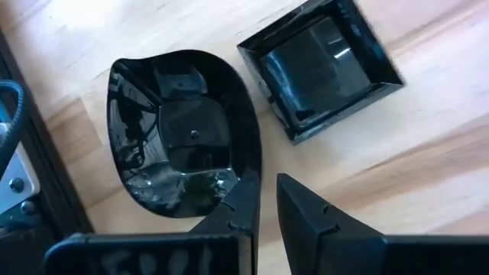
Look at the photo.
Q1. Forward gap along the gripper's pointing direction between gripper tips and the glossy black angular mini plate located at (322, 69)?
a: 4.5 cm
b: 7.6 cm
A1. a

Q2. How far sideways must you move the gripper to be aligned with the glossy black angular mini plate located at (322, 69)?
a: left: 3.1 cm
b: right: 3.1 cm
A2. b

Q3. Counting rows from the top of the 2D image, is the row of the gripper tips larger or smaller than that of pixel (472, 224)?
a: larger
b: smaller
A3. b

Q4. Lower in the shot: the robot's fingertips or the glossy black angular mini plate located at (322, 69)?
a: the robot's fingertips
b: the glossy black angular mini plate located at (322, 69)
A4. a

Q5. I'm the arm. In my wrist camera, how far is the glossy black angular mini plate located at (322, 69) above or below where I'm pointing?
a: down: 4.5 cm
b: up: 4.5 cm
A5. b

